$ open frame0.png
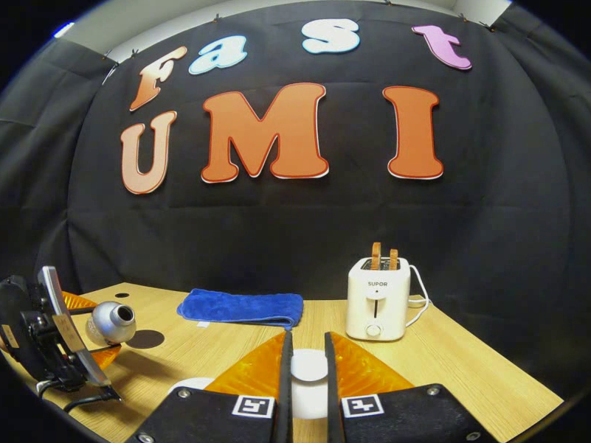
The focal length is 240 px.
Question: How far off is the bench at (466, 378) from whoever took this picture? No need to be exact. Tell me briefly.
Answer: Roughly 0.20m from the viewpoint.

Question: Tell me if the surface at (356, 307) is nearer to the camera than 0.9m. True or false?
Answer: true

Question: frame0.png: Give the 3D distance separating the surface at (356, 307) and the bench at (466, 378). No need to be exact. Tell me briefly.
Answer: Straight line: 0.27m.

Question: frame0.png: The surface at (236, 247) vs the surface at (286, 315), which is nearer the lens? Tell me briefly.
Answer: The surface at (286, 315) is the nearer one.

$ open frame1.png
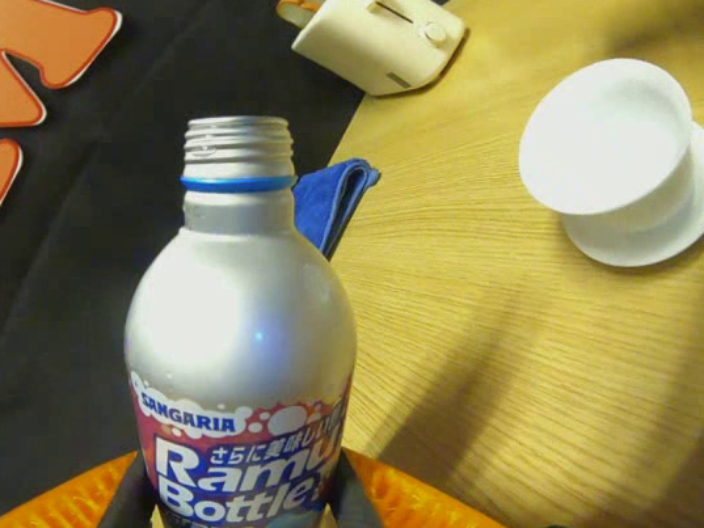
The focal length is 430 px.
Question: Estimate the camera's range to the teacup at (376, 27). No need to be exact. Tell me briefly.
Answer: The camera is 0.46m from the teacup at (376, 27).

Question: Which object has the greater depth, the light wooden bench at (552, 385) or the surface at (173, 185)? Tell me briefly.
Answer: I think the surface at (173, 185).

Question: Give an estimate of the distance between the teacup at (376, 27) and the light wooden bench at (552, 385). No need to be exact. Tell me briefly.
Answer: Around 0.49m.

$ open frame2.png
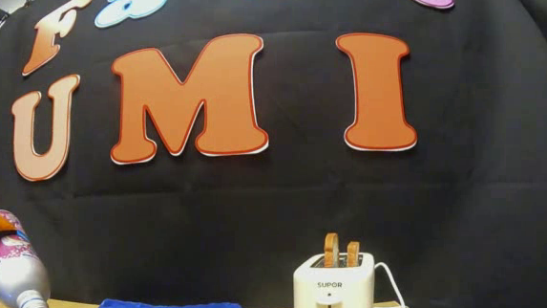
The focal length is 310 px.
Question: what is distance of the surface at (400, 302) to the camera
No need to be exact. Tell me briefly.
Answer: The surface at (400, 302) sits about 0.52m away.

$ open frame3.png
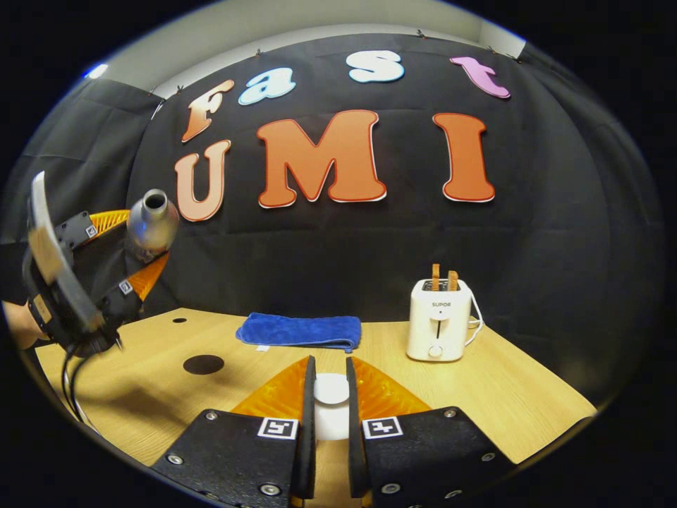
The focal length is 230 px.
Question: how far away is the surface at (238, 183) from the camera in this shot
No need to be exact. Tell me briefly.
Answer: Close to 0.63m.

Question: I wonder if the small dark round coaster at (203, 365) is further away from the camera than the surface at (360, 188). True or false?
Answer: false

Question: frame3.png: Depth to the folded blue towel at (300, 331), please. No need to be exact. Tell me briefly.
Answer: About 0.57m.

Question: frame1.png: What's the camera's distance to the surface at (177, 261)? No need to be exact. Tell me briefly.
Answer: It's about 0.09m away.

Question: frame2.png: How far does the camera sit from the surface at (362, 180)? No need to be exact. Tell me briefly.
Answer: Roughly 0.60m.

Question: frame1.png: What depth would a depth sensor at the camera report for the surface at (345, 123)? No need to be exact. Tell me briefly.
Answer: I'd estimate 0.68m.

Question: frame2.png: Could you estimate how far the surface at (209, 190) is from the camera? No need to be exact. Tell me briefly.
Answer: I'd estimate 0.62m.

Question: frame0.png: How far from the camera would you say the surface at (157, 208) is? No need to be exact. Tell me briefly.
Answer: I'd estimate 0.69m.

